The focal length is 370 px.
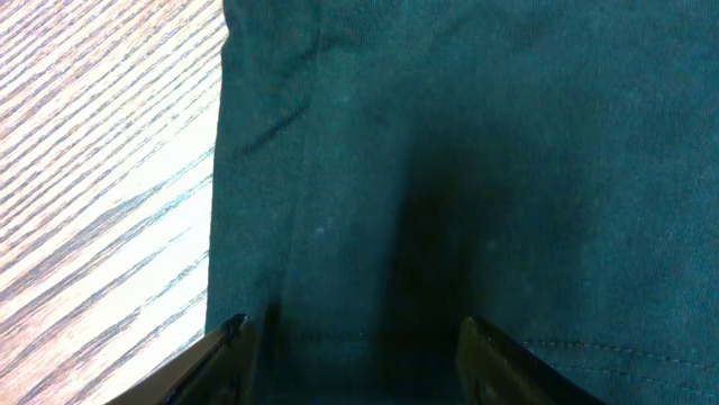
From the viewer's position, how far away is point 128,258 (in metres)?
0.12

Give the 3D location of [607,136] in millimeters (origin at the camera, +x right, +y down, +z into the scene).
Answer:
(71, -18, 102)

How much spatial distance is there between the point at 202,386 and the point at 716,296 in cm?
12.9

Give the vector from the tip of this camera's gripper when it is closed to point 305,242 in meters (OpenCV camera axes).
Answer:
(-0.015, -0.023, 0.014)

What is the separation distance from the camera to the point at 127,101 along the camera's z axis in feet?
0.39

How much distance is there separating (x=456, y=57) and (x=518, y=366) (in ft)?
0.28

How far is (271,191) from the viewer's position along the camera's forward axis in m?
0.11

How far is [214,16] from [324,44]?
1.52 inches

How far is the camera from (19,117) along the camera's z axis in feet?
0.40

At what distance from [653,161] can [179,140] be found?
14.1 cm

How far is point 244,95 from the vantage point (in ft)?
0.38

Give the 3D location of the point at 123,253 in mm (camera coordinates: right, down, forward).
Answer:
(-75, 17, 116)

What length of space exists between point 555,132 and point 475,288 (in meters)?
0.05

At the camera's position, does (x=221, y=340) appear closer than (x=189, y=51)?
Yes

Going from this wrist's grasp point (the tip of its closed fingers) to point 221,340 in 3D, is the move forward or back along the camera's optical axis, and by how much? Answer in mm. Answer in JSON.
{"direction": "back", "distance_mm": 19}

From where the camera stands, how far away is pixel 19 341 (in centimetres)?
11.7

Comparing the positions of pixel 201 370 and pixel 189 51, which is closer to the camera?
pixel 201 370

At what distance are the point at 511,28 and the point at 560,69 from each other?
0.02m

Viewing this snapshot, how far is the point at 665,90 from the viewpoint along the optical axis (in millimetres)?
101

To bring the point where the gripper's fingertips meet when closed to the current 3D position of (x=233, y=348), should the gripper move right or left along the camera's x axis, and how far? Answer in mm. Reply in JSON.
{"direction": "left", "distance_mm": 27}

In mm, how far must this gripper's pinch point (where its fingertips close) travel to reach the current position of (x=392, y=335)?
16

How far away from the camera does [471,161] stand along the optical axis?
10.7 centimetres

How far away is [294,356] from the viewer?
10.7 cm

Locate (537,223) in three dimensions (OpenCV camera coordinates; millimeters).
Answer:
(52, 6, 103)
